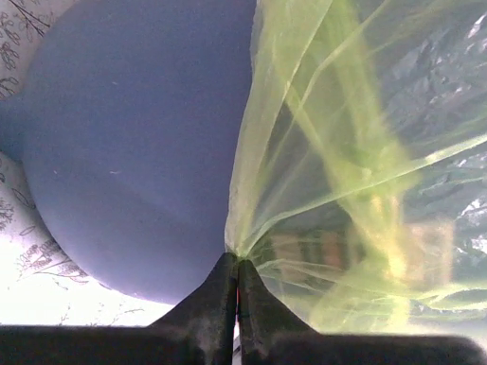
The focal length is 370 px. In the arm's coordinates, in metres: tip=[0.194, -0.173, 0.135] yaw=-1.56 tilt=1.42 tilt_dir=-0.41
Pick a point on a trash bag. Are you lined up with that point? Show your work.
Trash bag: at (387, 212)
Spot straight below the gripper: (3, 268)
Offset right in the image ~ 0.002 m
Offset up in the image ~ 0.019 m
Image right, in the arm's axes = (cos(yaw), sin(yaw)) = (cos(-1.56), sin(-1.56)) = (0.011, -1.000)
Image up, in the arm's axes = (-sin(yaw), cos(yaw)) = (1.000, 0.011)
Move = offset right * image right + offset up * image up = 0.002 * (0.011, -1.000) + 0.019 * (1.000, 0.011) = (0.019, -0.002) m
New position = tip + move = (0.194, -0.173) + (0.019, -0.002) = (0.213, -0.175) m
Length of the move = sqrt(0.019**2 + (-0.002)**2) = 0.019 m
Lined up (within 0.02 m)? 0.019 < 0.02, so yes
